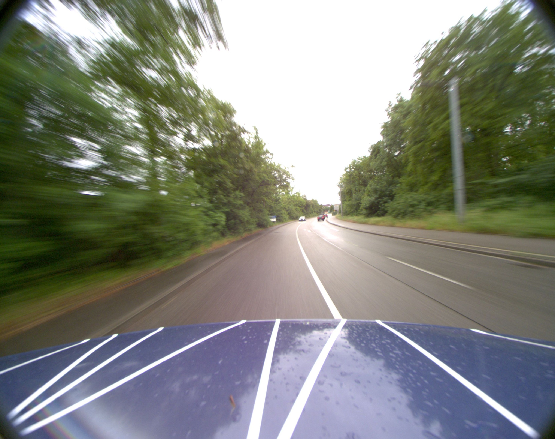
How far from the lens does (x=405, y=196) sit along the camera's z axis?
831 inches

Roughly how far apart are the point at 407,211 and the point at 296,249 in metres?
13.6

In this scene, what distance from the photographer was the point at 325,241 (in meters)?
13.9

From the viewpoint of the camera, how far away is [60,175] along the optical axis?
441cm

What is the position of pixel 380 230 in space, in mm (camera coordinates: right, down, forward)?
(9630, 830, 18345)

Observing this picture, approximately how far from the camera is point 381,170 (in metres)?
28.9

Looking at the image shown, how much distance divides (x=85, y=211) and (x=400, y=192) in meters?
25.5

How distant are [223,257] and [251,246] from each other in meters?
3.93

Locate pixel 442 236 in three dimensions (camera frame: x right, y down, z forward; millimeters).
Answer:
(9708, 873, 11555)

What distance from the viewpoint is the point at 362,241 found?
513 inches

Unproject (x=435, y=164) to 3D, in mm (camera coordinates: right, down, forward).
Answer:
(15420, -5611, 19116)

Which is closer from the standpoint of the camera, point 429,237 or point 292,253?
point 292,253

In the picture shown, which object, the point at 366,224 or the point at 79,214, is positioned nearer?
the point at 79,214

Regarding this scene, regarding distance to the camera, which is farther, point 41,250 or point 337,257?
point 337,257

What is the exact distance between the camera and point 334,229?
2566 centimetres

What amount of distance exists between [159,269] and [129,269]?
822 millimetres

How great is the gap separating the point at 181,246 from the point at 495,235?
14.5 metres

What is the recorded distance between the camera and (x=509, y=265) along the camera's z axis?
5.75 metres

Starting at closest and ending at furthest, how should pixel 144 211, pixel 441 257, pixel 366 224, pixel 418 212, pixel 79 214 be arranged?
pixel 79 214 → pixel 144 211 → pixel 441 257 → pixel 418 212 → pixel 366 224

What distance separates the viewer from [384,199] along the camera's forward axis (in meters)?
25.9

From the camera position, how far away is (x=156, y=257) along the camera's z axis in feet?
25.5

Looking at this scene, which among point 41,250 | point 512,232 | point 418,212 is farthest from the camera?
point 418,212

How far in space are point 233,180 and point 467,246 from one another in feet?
48.1
